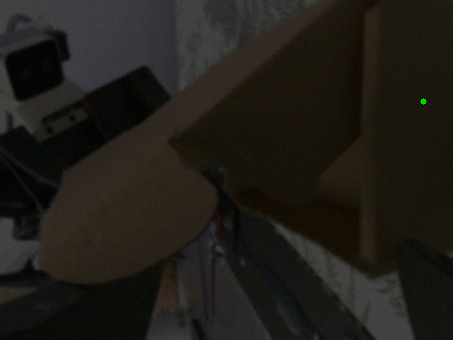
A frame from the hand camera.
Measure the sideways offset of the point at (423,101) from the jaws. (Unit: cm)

right by 5.2 cm

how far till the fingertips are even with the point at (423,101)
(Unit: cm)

4.0 cm

